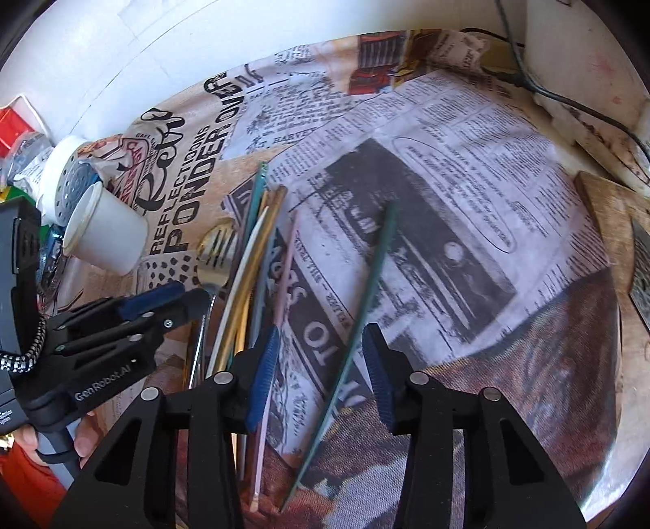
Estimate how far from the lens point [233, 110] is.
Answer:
29.8 centimetres
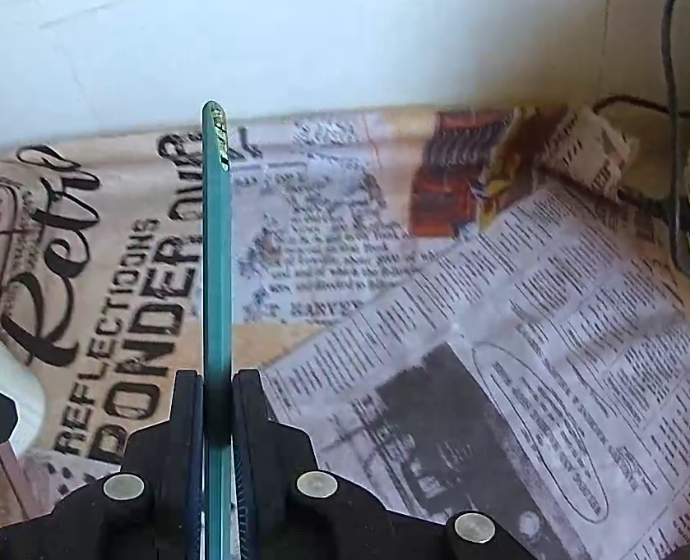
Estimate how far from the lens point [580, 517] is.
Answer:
23.6 centimetres
